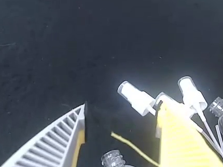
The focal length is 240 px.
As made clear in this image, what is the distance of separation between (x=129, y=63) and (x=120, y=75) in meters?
0.025

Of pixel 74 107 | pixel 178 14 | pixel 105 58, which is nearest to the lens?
pixel 74 107

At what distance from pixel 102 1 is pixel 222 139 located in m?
0.277

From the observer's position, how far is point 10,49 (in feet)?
1.017

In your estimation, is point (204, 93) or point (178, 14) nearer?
point (204, 93)

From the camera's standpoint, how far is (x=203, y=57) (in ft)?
1.105

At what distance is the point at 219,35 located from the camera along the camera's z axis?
0.370 m

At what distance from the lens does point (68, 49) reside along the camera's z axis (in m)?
0.321

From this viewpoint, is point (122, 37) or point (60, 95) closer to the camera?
point (60, 95)

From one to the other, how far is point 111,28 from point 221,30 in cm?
18.0

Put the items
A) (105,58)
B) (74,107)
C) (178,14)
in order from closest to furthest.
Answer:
(74,107), (105,58), (178,14)

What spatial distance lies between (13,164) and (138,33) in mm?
299

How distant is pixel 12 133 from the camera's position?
245 millimetres

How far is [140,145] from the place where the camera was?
250mm

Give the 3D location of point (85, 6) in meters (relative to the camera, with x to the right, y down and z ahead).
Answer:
(-0.043, -0.128, 0.382)

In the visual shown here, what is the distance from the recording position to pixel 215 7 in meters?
0.416

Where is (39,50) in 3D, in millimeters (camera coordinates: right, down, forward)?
(-96, -44, 314)

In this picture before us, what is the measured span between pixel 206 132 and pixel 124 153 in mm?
95

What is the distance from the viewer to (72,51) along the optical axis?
1.050 feet

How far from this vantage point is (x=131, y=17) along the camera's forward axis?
377 millimetres

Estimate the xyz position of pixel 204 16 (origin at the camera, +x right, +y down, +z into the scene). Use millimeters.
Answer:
(159, -115, 397)

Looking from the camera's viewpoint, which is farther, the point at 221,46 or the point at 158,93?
the point at 221,46

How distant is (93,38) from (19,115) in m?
0.148
